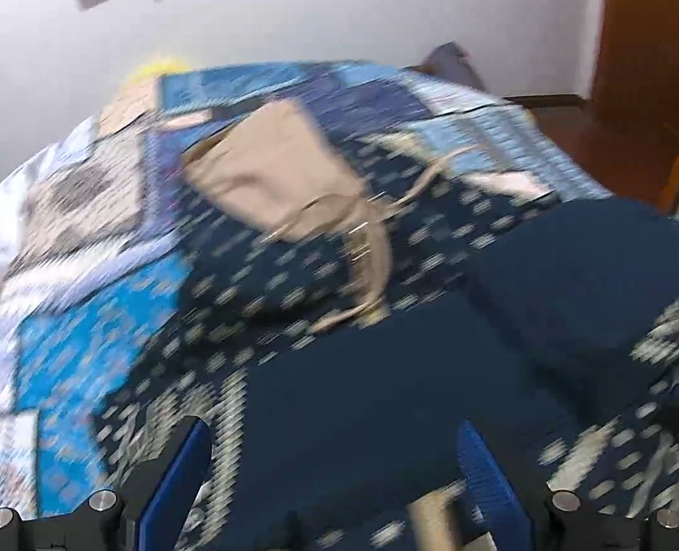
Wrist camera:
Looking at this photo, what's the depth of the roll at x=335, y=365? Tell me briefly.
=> I don't see the roll anywhere in the frame.
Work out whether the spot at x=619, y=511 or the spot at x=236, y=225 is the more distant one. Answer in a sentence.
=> Between the spot at x=236, y=225 and the spot at x=619, y=511, the one that lies farther from the camera is the spot at x=236, y=225.
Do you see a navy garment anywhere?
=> Yes.
